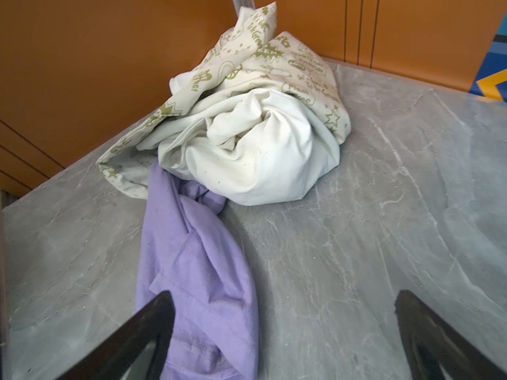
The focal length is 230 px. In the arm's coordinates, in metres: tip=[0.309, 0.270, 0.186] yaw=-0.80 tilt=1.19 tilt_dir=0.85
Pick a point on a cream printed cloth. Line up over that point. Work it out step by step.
Cream printed cloth: at (248, 130)
Going straight down, the gripper lands at: (315, 348)
Gap right in the image ~ -0.063 m
Gap up in the image ~ 0.217 m
Image right, in the arm's axes = (cos(yaw), sin(yaw)) = (cos(-0.80), sin(-0.80)) = (0.697, -0.717)
Image up, in the arm's axes = (-sin(yaw), cos(yaw)) = (0.717, 0.697)
Move = gap right * image right + gap up * image up = -0.063 * (0.697, -0.717) + 0.217 * (0.717, 0.697) = (0.112, 0.196) m
Target = tip + move = (0.309, 0.270) + (0.112, 0.196) = (0.421, 0.466) m
Distance to move = sqrt(0.112**2 + 0.196**2) = 0.226 m
Lined up before the move (within 0.02 m)? 0.226 >= 0.02, so no
